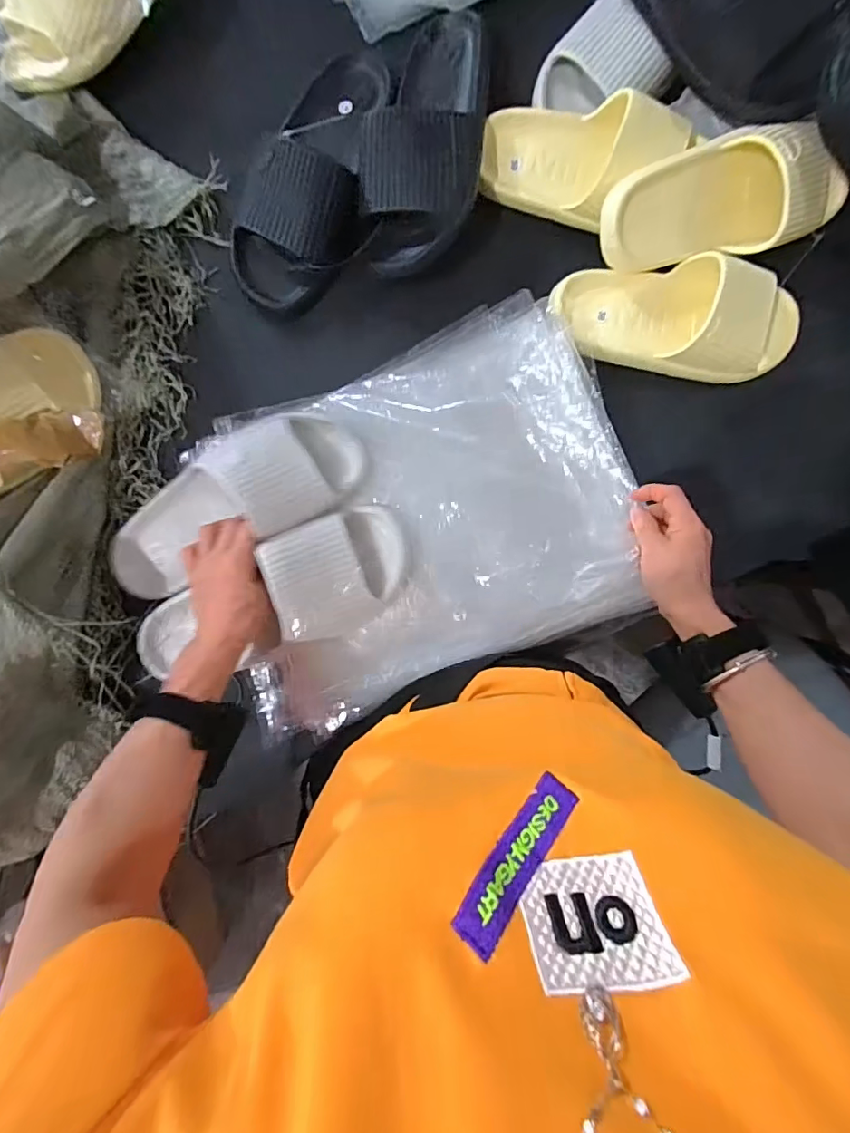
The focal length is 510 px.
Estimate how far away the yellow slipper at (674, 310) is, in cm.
50.0
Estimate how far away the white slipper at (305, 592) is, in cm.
46.7
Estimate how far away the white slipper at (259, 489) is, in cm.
47.4
